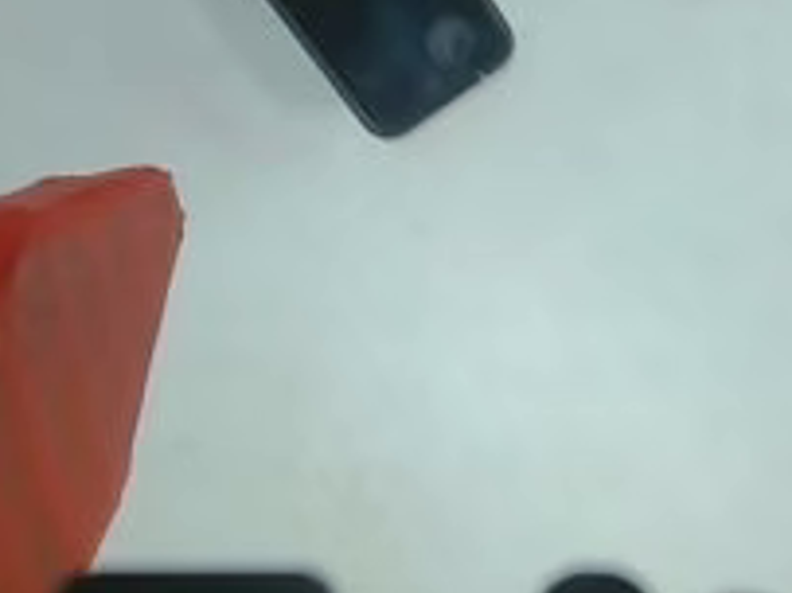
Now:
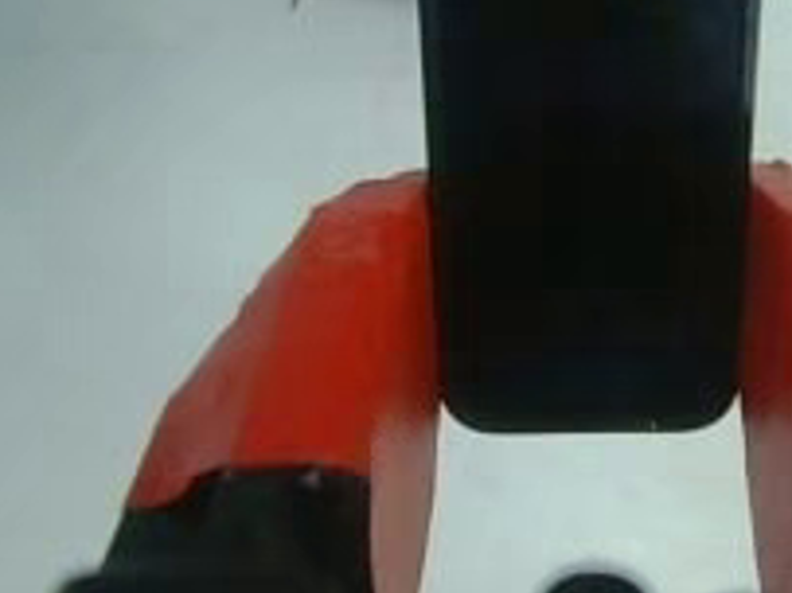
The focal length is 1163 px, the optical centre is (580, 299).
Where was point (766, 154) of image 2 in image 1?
out of view
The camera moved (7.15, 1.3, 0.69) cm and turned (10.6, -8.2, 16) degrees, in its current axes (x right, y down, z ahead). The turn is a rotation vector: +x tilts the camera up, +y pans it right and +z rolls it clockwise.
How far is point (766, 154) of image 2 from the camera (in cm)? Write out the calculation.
In image 1: out of view, so can't triangulate
Depth ≈ 21.3 cm
